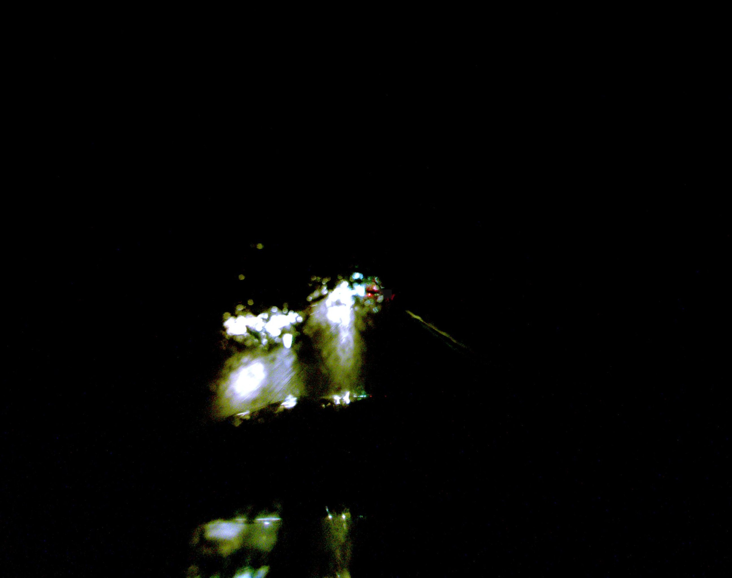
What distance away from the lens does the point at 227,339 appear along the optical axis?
8834 mm

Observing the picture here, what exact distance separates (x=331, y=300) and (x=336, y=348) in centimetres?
2303

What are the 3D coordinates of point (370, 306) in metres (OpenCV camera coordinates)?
(-0.03, 1.88, 27.10)

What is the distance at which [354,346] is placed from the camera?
288 inches

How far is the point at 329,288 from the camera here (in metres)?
40.9

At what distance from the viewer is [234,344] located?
8.25 meters

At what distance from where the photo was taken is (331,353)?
6752 millimetres

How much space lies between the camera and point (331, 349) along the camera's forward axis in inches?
276

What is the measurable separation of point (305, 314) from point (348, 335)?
1989 mm

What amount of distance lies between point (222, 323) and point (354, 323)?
5.69 meters

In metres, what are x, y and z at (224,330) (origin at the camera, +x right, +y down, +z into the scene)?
(-5.66, 1.64, 10.55)

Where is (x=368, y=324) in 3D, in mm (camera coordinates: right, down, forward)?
(-98, 1567, 11623)

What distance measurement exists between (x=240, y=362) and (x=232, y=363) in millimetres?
153

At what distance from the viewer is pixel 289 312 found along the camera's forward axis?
919 centimetres

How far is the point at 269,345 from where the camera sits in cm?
886

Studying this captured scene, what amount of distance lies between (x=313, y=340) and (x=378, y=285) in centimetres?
1902

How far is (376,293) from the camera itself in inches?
1066

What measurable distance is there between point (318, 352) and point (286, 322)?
9.77 feet
